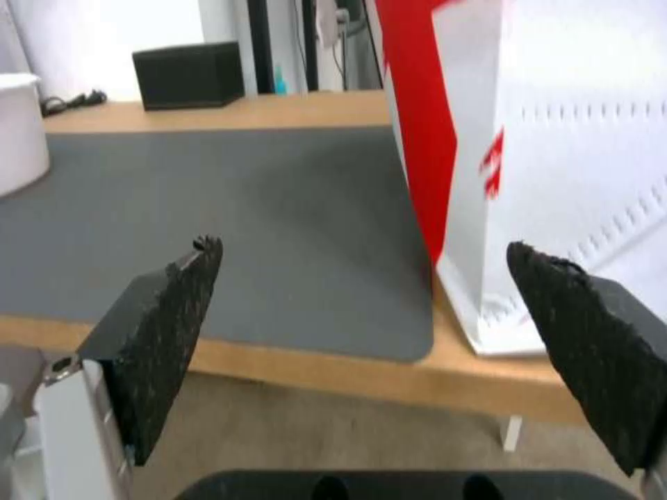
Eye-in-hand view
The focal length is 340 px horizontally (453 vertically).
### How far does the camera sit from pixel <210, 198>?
40.4cm.

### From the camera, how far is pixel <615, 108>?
15.6cm.

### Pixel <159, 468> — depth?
108.1cm.

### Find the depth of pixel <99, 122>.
72.9cm.

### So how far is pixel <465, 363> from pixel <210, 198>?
31.7cm.

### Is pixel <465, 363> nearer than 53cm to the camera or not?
Yes.

